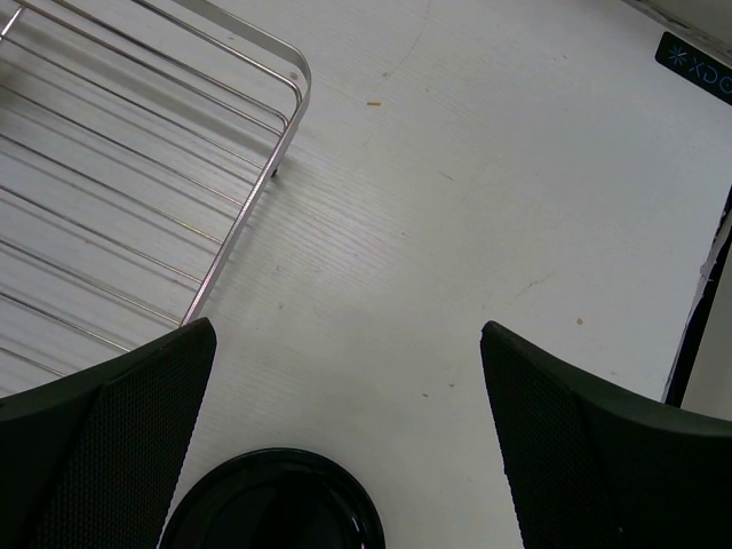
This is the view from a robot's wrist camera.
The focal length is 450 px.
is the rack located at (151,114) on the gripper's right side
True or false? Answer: false
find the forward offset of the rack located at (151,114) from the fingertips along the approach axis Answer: roughly 22.3 cm
